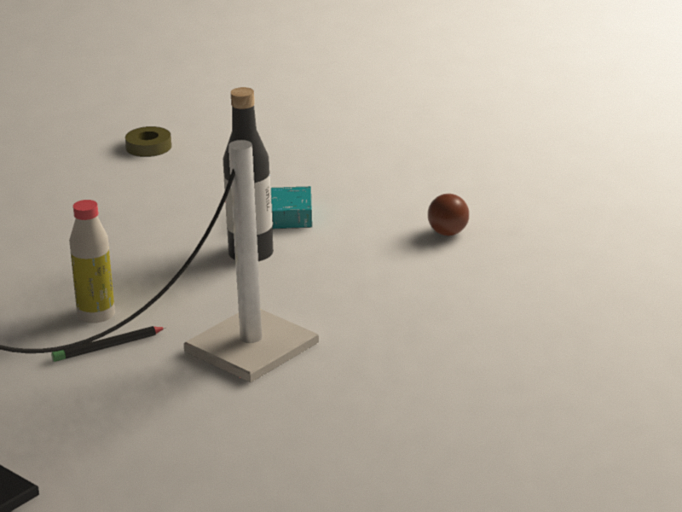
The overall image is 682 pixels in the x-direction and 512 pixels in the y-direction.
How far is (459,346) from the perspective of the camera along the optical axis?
2.286 meters

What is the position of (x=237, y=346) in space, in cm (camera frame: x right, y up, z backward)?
(-12.5, -10.8, -227.3)

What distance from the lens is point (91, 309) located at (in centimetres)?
235.0

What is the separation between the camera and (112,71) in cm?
307.8

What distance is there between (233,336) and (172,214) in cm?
37.5

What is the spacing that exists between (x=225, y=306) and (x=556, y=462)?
1.721 ft

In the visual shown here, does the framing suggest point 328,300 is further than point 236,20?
No

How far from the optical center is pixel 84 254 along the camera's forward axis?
7.592 ft

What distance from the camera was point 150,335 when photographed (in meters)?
2.321

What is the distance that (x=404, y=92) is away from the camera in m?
2.970

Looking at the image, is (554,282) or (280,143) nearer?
(554,282)

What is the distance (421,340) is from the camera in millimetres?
2301

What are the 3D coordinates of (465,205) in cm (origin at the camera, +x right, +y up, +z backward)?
(16.7, 6.8, -252.2)

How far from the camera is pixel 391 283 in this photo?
2.429 metres

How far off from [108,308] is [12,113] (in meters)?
0.683

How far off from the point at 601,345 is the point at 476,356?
0.501ft

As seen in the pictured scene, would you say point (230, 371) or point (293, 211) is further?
point (293, 211)
